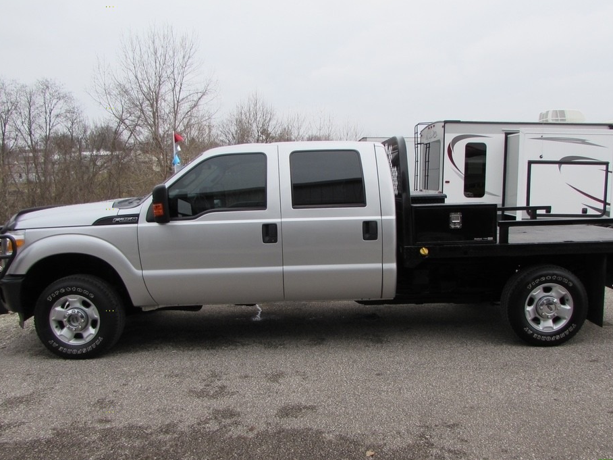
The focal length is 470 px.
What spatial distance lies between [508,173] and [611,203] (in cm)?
233

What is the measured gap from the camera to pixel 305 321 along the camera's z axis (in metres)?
5.60

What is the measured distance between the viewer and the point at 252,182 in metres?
4.47

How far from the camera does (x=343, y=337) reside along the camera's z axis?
502cm

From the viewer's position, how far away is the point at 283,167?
4485 mm

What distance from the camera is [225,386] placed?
12.7ft

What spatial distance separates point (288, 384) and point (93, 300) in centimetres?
199

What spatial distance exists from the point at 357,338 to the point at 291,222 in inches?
60.0

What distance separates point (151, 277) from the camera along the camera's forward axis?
174 inches

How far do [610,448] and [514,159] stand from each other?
7.98 metres

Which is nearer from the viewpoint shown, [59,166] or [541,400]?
[541,400]

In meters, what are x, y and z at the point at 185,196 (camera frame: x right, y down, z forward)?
(-1.12, -0.31, 4.43)

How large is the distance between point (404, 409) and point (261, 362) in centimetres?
149

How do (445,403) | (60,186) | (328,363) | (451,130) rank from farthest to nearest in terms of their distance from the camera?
(60,186), (451,130), (328,363), (445,403)

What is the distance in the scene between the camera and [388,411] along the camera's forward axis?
3395 millimetres

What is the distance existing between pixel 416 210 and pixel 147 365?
288 centimetres

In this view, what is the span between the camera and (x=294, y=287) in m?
4.51

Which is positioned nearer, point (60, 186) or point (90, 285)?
point (90, 285)

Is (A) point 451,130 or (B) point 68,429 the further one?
(A) point 451,130

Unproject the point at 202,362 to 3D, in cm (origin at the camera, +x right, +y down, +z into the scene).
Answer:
(-96, 123, 441)

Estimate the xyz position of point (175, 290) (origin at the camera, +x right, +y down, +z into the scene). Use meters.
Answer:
(-1.24, 0.58, 4.49)

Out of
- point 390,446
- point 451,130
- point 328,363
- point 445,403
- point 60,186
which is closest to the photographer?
point 390,446

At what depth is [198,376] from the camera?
161 inches
